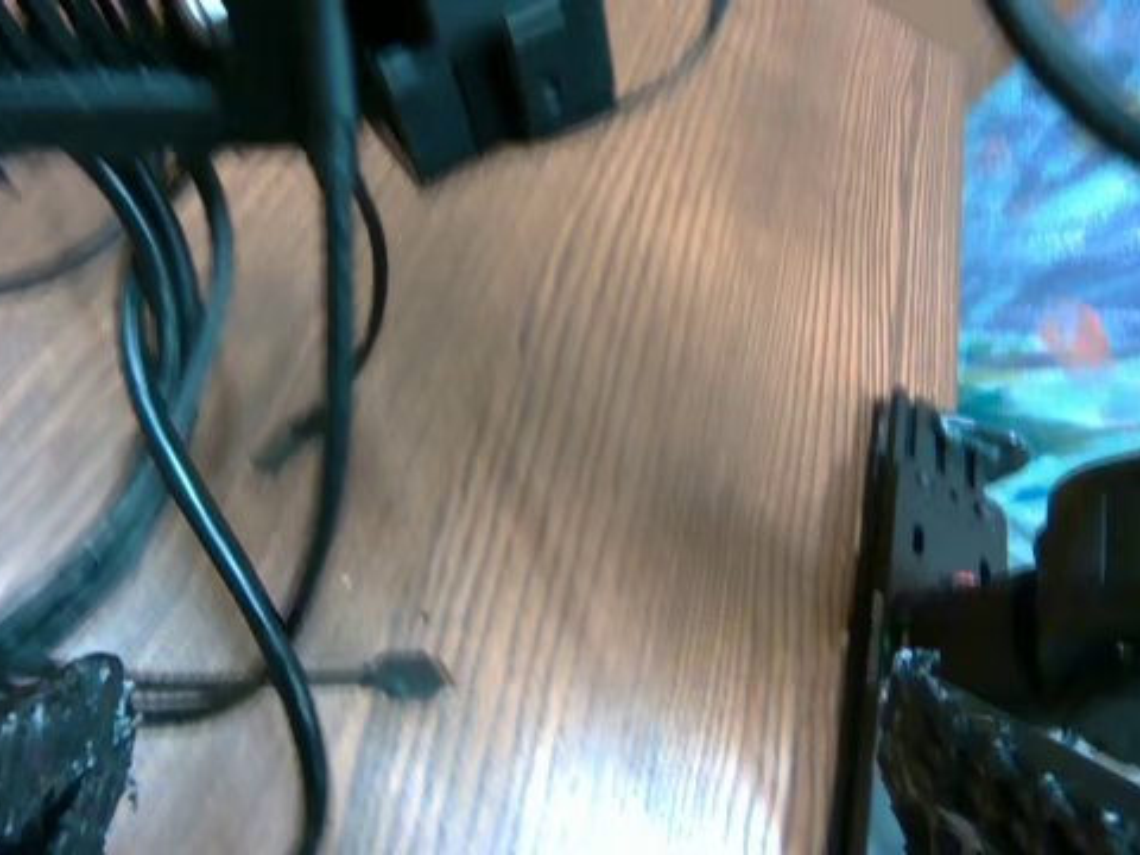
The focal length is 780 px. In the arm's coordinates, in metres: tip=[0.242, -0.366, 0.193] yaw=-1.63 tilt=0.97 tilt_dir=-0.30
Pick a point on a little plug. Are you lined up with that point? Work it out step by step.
Little plug: pixel (402, 678)
Going straight down, the gripper lands at: (321, 774)
Error right in the image ≈ 0.026 m
Error up in the image ≈ 0.034 m
Image right, in the arm's axes = (cos(yaw), sin(yaw)) = (cos(-1.63), sin(-1.63)) = (-0.059, -0.998)
Image up, in the arm's axes = (-sin(yaw), cos(yaw)) = (0.998, -0.059)
Move = error right · image right + error up · image up = 0.026 · (-0.059, -0.998) + 0.034 · (0.998, -0.059) = (0.032, -0.028) m
New position = tip + move = (0.242, -0.366) + (0.032, -0.028) = (0.274, -0.394) m
Length of the move = √(0.032² + (-0.028)²) = 0.043 m
Lined up (within 0.02 m)? 0.043 ≥ 0.02, so no
